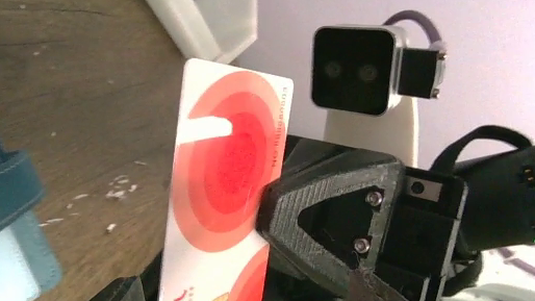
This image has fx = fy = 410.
<question>If a pointer landed on the thin credit card at <233, 108> when it was meant for the strap at <8, 189>, which direction would correct it, left or right?</question>
<answer>left</answer>
<question>Sorting the strap at <8, 189> and the thin credit card at <233, 108> by pixel x in descending order, which comes first, the strap at <8, 189> or the thin credit card at <233, 108>?</question>
<answer>the thin credit card</answer>
<question>If pixels are streamed from the bottom row upward, does the thin credit card at <233, 108> arrive after the strap at <8, 189>?</question>
<answer>yes</answer>
